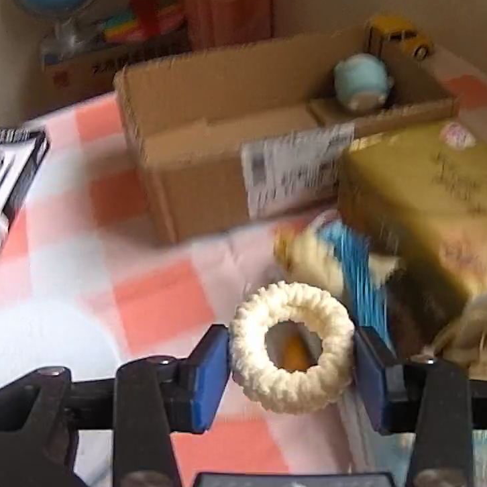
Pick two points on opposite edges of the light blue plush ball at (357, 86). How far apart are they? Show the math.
Real size ≈ 5.0 cm
Edge pixels: (336, 97), (388, 71)
Apparent size = √((388 − 336)² + (97 − 71)²) = 58 px
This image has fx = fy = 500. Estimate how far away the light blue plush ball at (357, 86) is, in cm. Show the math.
Distance = focal length × real size / apparent size = 500 × 5.0 / 58 = 43.1 cm
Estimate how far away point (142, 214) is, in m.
0.355
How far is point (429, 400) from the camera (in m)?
0.085
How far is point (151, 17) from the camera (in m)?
1.056
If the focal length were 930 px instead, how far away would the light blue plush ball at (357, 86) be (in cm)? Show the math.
Distance = focal length × real size / apparent size = 930 × 5.0 / 58 = 80.2 cm
